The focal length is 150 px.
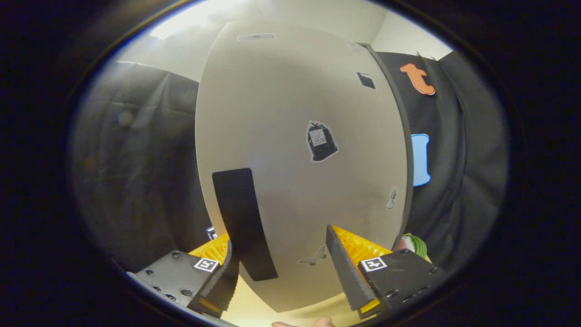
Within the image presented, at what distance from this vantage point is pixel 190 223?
55.8 cm

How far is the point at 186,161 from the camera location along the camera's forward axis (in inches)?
23.75

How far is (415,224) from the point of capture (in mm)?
592

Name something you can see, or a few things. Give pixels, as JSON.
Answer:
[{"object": "shoe cabinet door", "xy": [282, 104]}, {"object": "long black handle strip", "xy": [240, 213]}, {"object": "pale yellowish floor", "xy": [254, 313]}]

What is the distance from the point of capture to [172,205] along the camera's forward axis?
0.50 m

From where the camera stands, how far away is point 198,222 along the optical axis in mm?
592

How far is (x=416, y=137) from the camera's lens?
54.3 centimetres

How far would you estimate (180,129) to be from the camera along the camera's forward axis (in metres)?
0.57

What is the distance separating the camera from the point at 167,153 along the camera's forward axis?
0.51 metres
